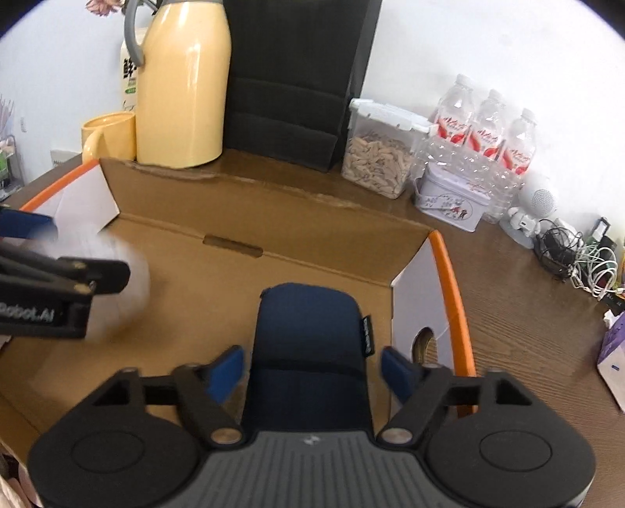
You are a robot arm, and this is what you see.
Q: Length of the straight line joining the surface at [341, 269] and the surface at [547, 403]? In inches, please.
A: about 9.7 inches
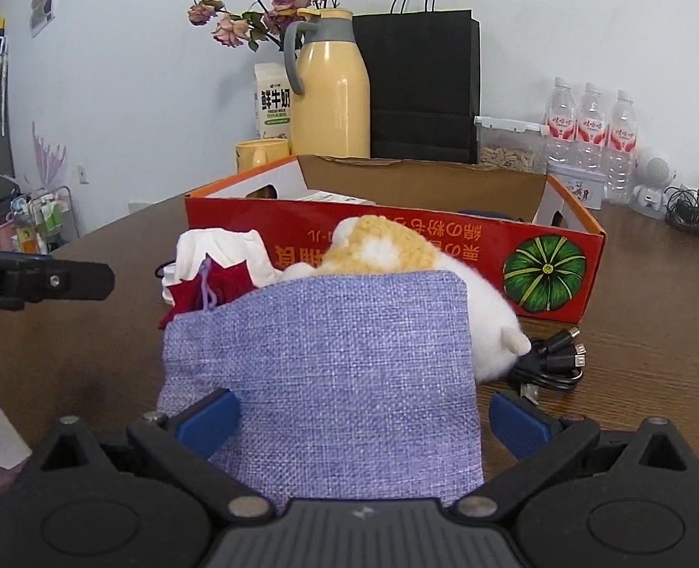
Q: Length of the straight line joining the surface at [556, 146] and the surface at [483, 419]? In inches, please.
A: about 24.5 inches
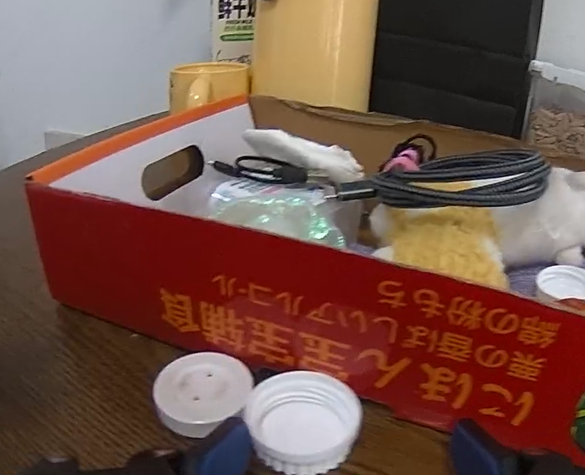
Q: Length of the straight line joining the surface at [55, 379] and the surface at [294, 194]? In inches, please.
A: about 6.1 inches
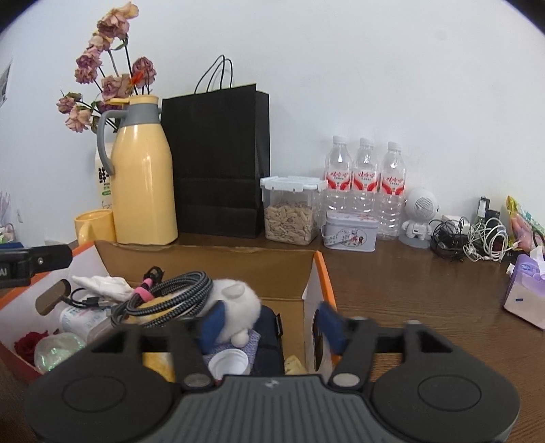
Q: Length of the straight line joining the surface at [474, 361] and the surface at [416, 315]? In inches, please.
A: about 10.7 inches
